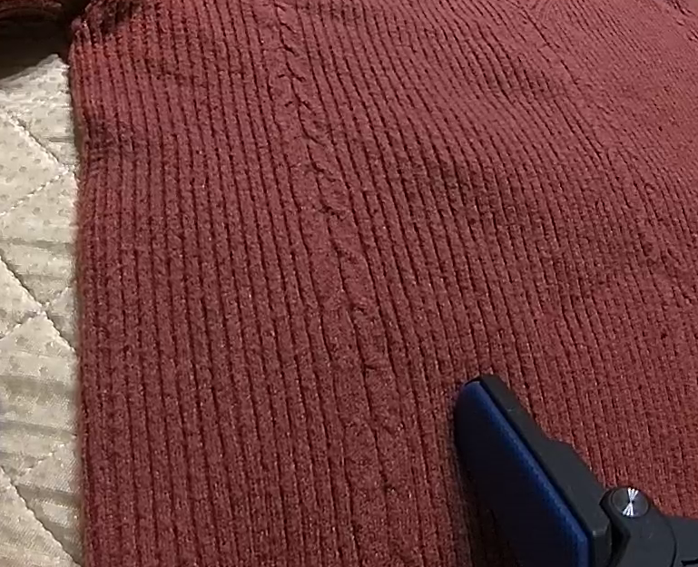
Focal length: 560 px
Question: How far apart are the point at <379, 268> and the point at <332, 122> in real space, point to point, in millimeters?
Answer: 49

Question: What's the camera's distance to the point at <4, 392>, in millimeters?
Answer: 104

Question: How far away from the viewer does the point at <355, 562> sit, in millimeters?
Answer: 98

